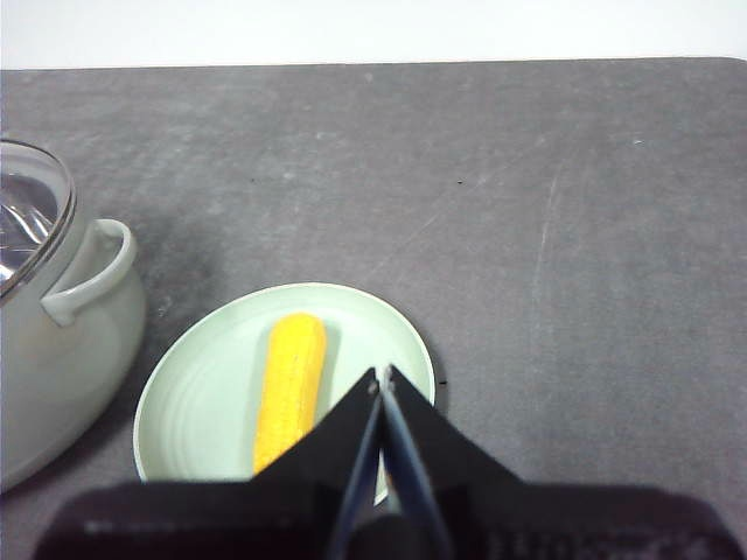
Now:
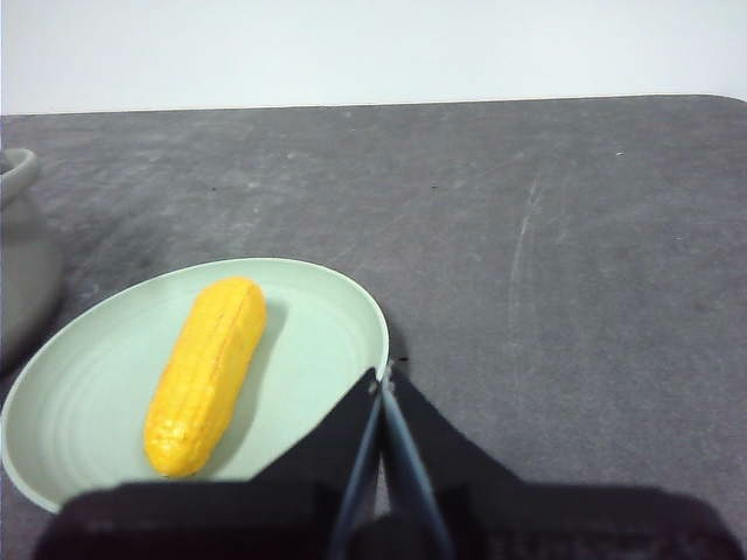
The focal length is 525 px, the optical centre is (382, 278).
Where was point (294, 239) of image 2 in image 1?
[336, 246]
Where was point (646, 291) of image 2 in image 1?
[648, 314]
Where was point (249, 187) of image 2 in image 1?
[285, 178]
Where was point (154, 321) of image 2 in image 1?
[230, 343]
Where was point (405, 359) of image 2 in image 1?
[444, 383]
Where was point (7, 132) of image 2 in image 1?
[30, 95]
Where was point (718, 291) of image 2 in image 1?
[710, 315]
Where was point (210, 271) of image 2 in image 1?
[272, 295]
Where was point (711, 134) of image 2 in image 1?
[727, 117]
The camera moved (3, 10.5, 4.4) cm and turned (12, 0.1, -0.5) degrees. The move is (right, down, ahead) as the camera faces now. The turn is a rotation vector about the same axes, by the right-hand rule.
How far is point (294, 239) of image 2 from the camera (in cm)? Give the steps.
Same point in image 1: (336, 246)
Lens distortion: small
With the camera's turn undone = (336, 246) rotated by (-12, -0.1, 0.5) degrees = (334, 356)
Shift in y = 356 - 239 = 117 px
Pixels from centre = 356 - 278 = 78 px
Depth = (focal length * move down - pixels from centre * move ahead) / shift = (525 * 10.5 - 78 * 4.4) / 117 = (5512.5 - 343.2) / 117 = 5169.3 / 117 = 44.2 cm
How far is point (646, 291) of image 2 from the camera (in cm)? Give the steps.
Same point in image 1: (648, 314)
Lens distortion: small
With the camera's turn undone = (648, 314) rotated by (-12, -0.1, 0.5) degrees = (656, 430)
Shift in y = 430 - 291 = 139 px
Pixels from centre = 430 - 278 = 152 px
Depth = (focal length * move down - pixels from centre * move ahead) / shift = (525 * 10.5 - 152 * 4.4) / 139 = (5512.5 - 668.8) / 139 = 4843.7 / 139 = 34.8 cm
